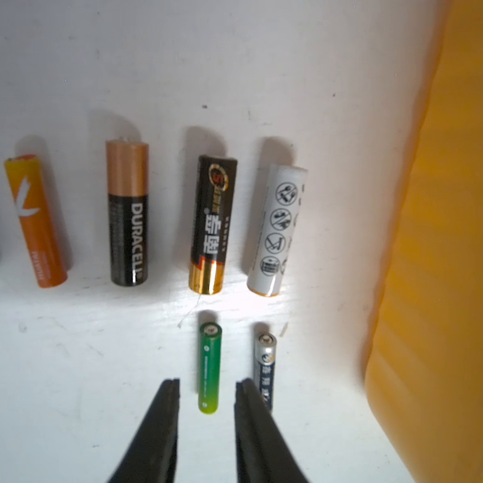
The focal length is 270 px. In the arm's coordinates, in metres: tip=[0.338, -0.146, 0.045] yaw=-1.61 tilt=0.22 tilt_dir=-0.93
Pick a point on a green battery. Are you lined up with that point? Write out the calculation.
Green battery: at (210, 355)
Spot straight below the gripper: (200, 341)
Offset right in the picture ≈ 0.004 m
Offset up in the picture ≈ -0.007 m
Picture right, in the arm's axes = (cos(yaw), sin(yaw)) = (cos(-1.61), sin(-1.61)) = (-0.039, -0.999)
Picture up, in the arm's axes = (-sin(yaw), cos(yaw)) = (0.999, -0.039)
Move = offset right × picture right + offset up × picture up = 0.004 × (-0.039, -0.999) + (-0.007) × (0.999, -0.039) = (-0.007, -0.004) m
New position = tip + move = (0.338, -0.146) + (-0.007, -0.004) = (0.331, -0.150) m
Distance to move = √((-0.007)² + (-0.004)²) = 0.008 m
Lined up (within 0.02 m)? 0.008 < 0.02, so yes
